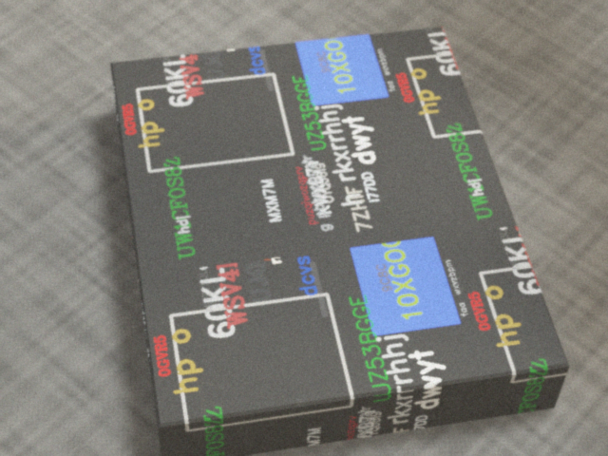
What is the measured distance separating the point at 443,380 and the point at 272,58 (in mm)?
134

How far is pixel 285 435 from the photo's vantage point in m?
0.35

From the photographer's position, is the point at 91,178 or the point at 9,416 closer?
the point at 9,416

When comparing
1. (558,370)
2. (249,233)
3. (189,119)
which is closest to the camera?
(558,370)

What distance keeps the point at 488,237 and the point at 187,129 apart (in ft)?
0.33

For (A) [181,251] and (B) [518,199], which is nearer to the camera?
(A) [181,251]

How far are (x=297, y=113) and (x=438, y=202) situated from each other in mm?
56

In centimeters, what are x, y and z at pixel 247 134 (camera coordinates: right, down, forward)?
(-1.8, -3.0, 40.0)

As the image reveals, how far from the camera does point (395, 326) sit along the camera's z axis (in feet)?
1.17

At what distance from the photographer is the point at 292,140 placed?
39.9 centimetres

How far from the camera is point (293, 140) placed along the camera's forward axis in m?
0.40

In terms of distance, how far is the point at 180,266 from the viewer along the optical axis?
0.37 meters

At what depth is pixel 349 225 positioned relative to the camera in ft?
1.24

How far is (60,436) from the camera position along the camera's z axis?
0.36 meters

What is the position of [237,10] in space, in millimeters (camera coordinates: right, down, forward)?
(-25, -81, 472)

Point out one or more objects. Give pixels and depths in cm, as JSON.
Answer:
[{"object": "box", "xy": [324, 247], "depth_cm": 37.3}]

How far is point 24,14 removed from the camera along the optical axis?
1.534ft

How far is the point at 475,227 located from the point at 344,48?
8.5 cm
